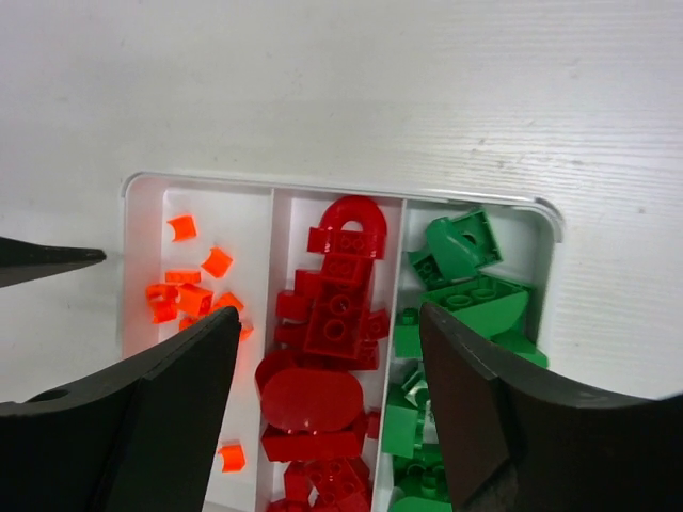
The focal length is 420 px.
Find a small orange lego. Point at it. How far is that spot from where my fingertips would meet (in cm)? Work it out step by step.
Where the fingertips would meet: at (328, 313), depth ~ 14.9 cm
Small orange lego: at (231, 452), depth ~ 31.3 cm
Forward = object depth - fingertip depth = 31.3 - 14.9 = 16.4 cm
Right of the fingertips ~ -7.9 cm
Down from the fingertips ~ 12.5 cm
Distance = sqrt(forward**2 + right**2 + down**2) = sqrt(16.4**2 + (-7.9)**2 + 12.5**2) = 22.1 cm
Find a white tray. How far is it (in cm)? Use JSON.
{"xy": [257, 219], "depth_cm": 29.2}
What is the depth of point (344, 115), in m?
0.279
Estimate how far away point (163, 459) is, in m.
0.086
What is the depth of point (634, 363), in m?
0.253
